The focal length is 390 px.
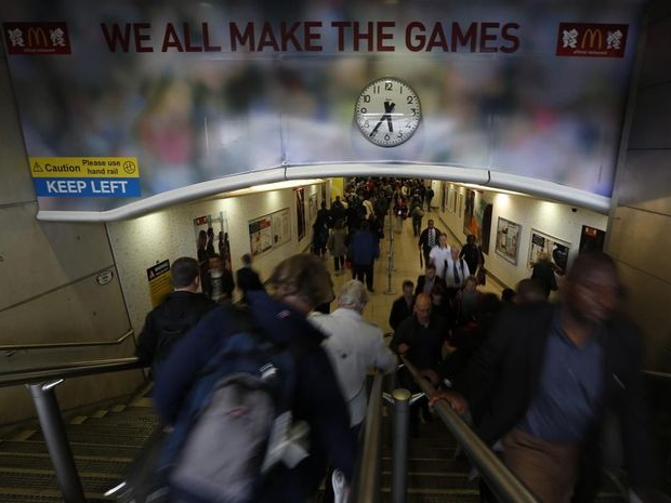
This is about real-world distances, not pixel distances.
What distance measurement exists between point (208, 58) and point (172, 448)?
4268mm

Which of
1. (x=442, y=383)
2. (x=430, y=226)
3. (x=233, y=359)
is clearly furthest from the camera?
(x=430, y=226)

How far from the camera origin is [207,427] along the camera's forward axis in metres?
1.08

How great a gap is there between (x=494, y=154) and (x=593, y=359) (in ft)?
10.4

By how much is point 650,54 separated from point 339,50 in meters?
3.14

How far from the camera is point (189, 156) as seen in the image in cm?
455

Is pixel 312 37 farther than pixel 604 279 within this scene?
Yes

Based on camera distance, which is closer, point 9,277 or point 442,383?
point 442,383

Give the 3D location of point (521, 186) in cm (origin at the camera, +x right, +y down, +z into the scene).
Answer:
(208, -73, 428)

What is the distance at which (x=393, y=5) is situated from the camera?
160 inches

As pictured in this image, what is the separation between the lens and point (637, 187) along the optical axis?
3883mm

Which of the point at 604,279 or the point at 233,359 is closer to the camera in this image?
the point at 233,359

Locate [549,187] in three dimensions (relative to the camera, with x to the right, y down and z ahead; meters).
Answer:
(2.39, -0.71, 4.26)

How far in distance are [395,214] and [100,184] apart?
45.8 ft

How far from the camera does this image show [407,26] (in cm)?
410

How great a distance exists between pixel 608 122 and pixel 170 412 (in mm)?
4917

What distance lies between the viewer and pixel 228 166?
4560mm

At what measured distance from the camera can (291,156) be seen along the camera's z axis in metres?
4.53

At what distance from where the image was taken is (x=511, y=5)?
3.95m

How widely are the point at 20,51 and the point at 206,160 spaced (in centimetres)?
218

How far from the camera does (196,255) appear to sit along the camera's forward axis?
7216 millimetres

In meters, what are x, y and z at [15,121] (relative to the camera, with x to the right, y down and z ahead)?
(-3.45, -1.40, 4.31)

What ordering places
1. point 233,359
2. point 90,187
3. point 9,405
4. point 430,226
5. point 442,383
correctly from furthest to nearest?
point 430,226
point 90,187
point 9,405
point 442,383
point 233,359
